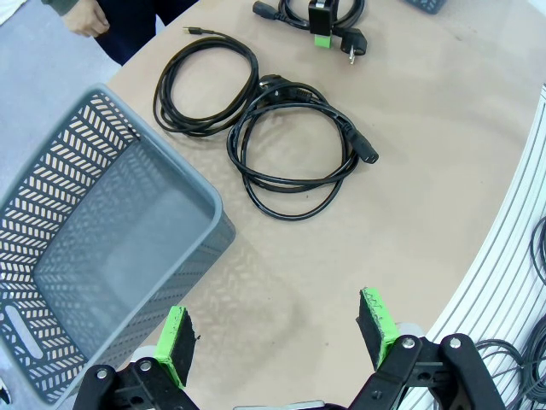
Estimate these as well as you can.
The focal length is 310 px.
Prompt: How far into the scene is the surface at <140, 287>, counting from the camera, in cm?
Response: About 35.4 cm

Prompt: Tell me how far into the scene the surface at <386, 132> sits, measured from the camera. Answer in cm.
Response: About 37.8 cm

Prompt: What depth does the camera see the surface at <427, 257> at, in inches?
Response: About 13.5 in

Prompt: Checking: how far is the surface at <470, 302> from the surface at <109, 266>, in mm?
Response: About 581 mm

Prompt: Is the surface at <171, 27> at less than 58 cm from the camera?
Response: Yep

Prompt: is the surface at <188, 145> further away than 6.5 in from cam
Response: Yep

